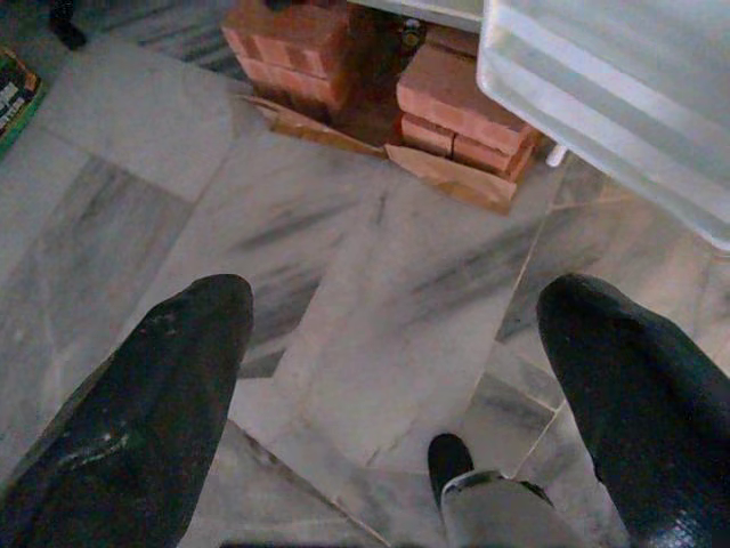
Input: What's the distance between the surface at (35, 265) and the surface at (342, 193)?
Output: 624 mm.
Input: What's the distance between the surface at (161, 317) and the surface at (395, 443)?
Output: 673 mm.
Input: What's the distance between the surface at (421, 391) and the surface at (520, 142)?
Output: 392 mm.
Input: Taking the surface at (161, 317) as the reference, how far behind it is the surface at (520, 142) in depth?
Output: 575 mm.
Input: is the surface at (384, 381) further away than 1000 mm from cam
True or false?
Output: False.
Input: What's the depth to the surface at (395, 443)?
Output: 697 mm.
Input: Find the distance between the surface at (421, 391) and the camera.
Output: 711 mm.
